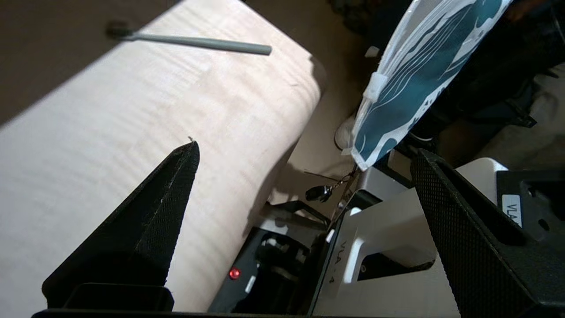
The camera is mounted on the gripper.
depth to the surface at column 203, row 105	291 millimeters.
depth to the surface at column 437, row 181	101 millimeters.
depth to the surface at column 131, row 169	237 millimeters.
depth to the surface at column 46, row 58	243 millimeters.
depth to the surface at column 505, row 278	70 millimeters.
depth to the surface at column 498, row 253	73 millimeters.
